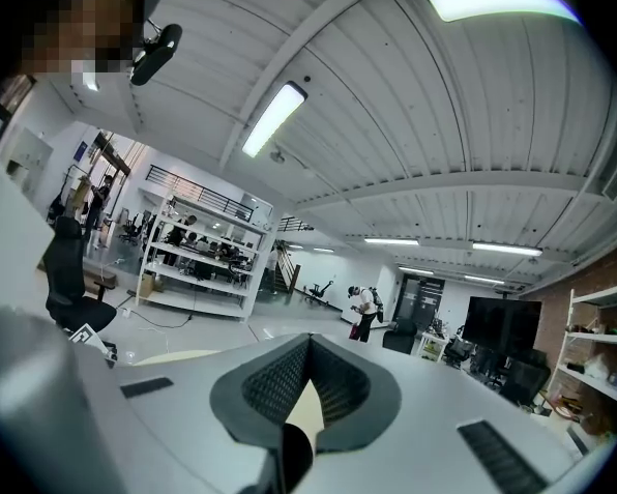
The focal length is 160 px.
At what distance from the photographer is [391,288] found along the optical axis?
505.6 centimetres

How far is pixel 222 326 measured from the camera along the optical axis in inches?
96.96

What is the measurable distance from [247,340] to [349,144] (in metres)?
3.308

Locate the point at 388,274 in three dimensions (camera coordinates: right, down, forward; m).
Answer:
(2.726, 0.931, 4.959)

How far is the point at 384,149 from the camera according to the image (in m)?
1.628

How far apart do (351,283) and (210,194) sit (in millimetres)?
8817

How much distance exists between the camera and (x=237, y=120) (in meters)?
1.483

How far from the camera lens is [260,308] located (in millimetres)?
3945

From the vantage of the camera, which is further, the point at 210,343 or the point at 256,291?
the point at 256,291

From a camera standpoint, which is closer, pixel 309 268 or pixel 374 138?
pixel 374 138

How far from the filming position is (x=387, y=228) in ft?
12.128

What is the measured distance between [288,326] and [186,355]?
10.724 feet

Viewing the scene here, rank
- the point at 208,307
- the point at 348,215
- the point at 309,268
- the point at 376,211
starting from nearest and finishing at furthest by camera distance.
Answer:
the point at 208,307
the point at 376,211
the point at 348,215
the point at 309,268

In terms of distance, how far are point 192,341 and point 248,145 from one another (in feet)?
8.919

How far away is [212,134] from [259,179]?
4.550ft

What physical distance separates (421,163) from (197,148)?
3853 mm

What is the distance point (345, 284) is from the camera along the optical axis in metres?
5.477

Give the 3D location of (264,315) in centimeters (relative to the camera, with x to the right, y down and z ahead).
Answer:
(-115.5, 177.5, 383.4)

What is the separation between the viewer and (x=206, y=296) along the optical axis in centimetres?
303.7

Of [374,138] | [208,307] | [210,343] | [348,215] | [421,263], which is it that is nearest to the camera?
[374,138]

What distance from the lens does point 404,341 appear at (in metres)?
1.332

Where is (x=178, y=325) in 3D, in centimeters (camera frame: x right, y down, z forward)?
(-202.6, 119.0, 187.6)

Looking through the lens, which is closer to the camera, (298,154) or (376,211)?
(298,154)
